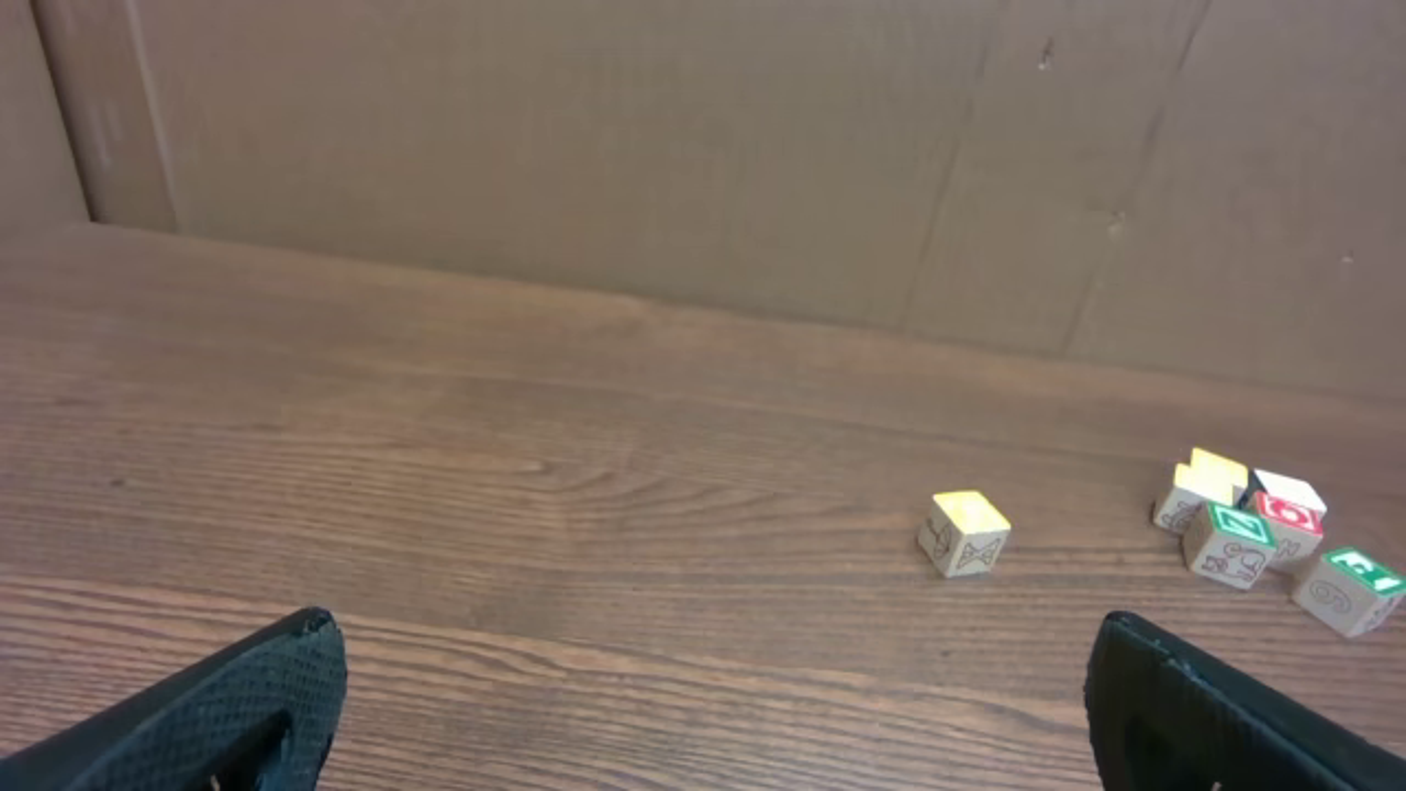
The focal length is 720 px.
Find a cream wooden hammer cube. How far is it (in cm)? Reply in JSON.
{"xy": [963, 535], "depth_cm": 34.9}
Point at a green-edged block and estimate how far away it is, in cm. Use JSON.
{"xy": [1237, 524], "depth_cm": 37.9}
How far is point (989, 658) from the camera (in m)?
0.32
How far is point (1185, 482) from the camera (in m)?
0.41
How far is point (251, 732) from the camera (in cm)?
7.1
